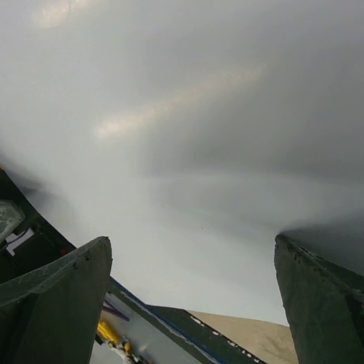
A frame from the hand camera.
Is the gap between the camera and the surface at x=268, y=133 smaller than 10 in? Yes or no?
yes

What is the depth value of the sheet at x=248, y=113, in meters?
0.12 m

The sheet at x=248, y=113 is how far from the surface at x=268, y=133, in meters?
0.01 m

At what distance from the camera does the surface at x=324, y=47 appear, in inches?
3 in

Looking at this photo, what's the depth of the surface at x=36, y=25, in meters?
0.18 m

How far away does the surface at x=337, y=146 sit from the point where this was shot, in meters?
0.10 m

